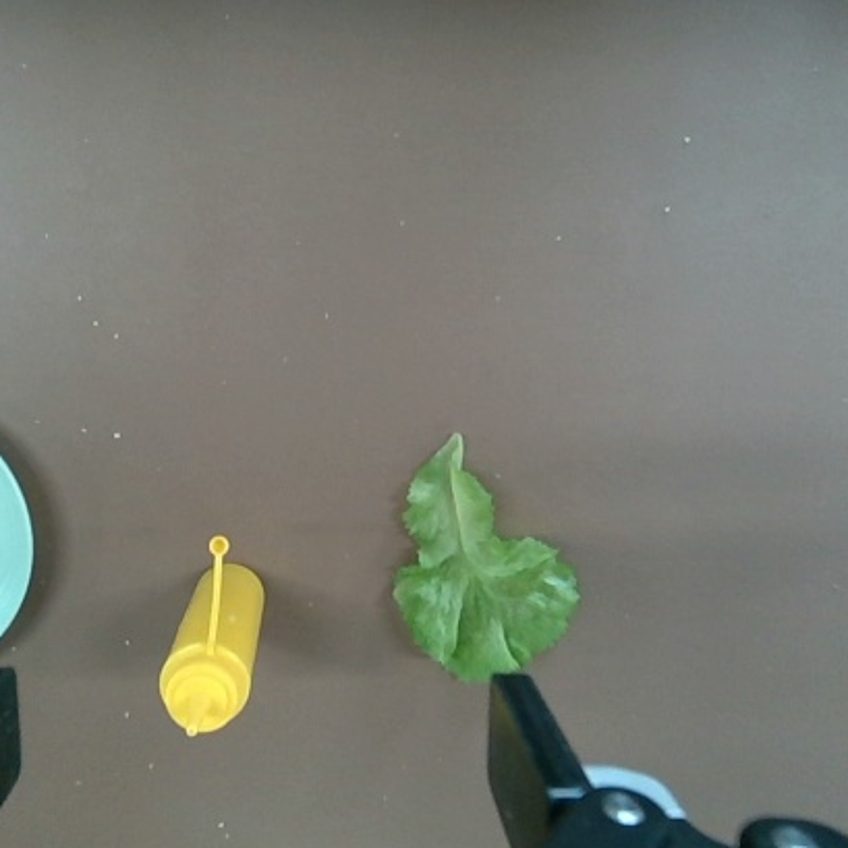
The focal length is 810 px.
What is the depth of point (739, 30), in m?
0.510
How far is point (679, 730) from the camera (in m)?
0.566
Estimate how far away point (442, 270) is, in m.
0.532
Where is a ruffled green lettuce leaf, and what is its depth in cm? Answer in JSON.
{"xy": [482, 575], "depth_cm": 54.2}
